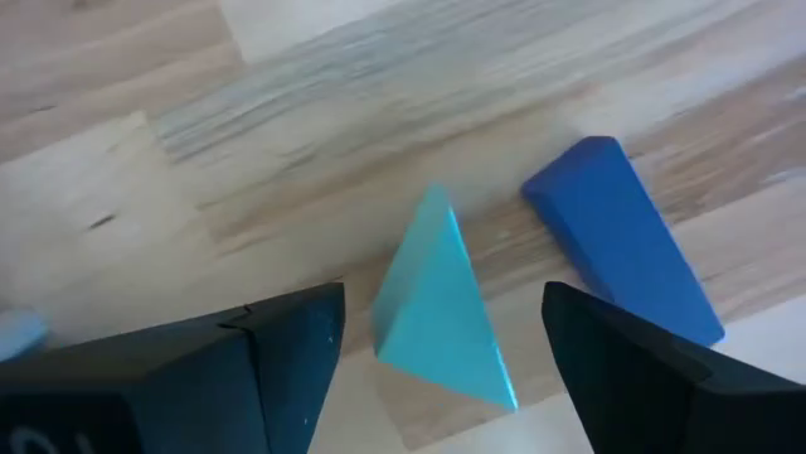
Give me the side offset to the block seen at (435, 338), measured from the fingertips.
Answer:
Probably 0.3 centimeters to the left.
